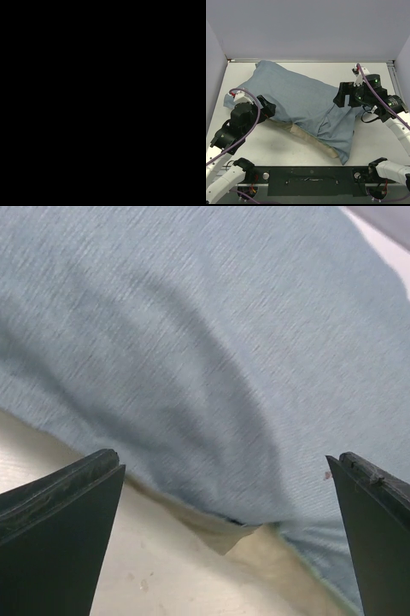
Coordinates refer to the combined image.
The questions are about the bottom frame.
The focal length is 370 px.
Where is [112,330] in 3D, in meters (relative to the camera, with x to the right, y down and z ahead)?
(-0.052, -0.045, 0.221)

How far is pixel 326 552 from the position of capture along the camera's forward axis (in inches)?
11.01

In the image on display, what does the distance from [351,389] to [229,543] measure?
15.9cm

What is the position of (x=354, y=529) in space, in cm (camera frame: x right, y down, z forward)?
(5.1, 4.0, 12.1)

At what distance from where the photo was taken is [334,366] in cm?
26.0

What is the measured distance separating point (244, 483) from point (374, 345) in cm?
15.1

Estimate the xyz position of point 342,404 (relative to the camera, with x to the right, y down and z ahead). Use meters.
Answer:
(0.100, -0.004, 0.262)

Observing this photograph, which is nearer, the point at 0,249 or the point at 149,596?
the point at 0,249

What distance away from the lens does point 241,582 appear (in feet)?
1.32

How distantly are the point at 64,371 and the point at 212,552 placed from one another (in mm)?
255

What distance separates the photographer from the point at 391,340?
29.7 cm

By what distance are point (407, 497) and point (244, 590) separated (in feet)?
1.18

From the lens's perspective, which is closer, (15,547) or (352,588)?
(15,547)

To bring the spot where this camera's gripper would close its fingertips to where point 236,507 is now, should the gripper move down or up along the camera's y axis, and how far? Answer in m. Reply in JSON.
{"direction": "down", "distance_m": 0.046}

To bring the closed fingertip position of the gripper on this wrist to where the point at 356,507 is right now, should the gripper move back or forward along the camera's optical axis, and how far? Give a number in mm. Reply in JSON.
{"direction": "back", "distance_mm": 29}

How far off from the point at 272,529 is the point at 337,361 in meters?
0.14

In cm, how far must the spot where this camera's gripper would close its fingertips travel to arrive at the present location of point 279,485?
10.4

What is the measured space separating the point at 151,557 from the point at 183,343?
0.23 m

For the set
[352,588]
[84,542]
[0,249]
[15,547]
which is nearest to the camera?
[15,547]

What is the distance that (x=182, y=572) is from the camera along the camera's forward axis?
0.38 m

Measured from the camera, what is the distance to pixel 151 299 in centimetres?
21.3

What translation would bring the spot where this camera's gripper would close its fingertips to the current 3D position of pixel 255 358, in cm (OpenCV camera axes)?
(2.2, -5.2, 8.1)

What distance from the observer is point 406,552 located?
8.1 centimetres

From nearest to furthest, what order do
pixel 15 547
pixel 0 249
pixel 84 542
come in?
1. pixel 15 547
2. pixel 84 542
3. pixel 0 249

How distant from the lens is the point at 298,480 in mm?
244

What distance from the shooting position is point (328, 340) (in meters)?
0.26

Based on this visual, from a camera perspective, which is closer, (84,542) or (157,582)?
(84,542)
